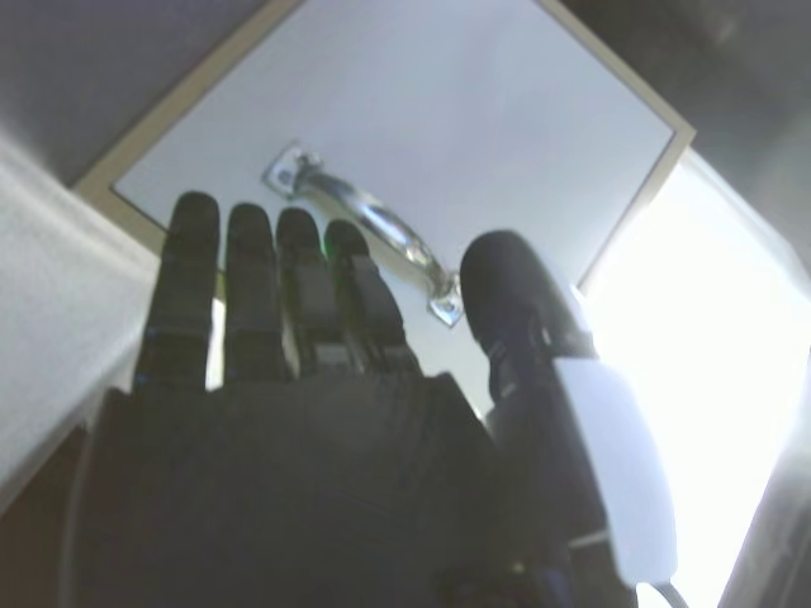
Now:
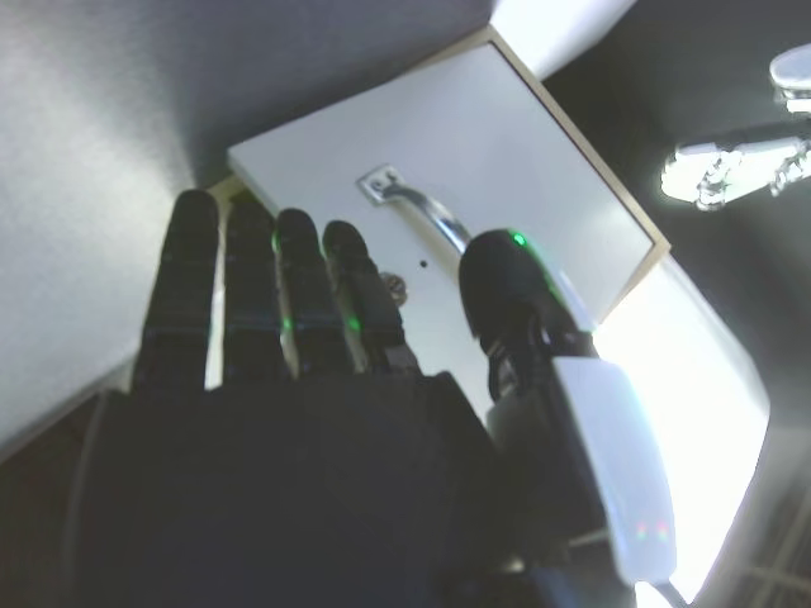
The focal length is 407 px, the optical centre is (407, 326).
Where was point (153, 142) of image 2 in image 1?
out of view
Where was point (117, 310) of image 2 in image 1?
[42, 349]
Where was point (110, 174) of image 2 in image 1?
out of view
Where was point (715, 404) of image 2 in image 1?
[756, 304]
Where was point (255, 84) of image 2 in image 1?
[72, 18]
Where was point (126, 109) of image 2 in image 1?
out of view
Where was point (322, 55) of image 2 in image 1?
out of view
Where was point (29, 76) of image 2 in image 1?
out of view
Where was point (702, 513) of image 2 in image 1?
[754, 423]
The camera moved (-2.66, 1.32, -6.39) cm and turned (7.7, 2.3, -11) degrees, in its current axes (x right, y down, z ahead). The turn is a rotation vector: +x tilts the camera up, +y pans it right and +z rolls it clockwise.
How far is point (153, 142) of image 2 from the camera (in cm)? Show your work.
Match in image 1: out of view, so can't triangulate
Depth: about 19.9 cm
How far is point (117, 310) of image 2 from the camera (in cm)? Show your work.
Match in image 1: (42, 349)
Lens distortion: too large to triangulate
Depth: about 30.9 cm
